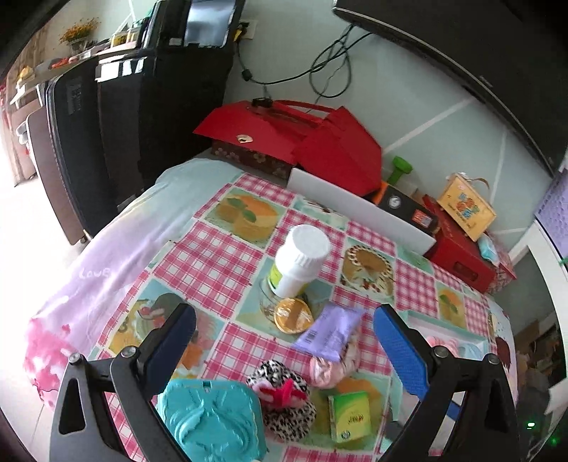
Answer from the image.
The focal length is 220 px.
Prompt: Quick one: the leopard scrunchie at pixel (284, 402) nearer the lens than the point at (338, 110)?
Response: yes

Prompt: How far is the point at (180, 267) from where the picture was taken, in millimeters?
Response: 277 millimeters

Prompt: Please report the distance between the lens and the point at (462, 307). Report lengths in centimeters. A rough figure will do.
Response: 38 centimeters

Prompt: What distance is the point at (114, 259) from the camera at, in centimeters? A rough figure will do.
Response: 25 centimeters

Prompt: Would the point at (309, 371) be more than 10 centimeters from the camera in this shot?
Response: yes

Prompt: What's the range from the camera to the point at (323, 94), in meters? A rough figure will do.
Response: 0.58 meters

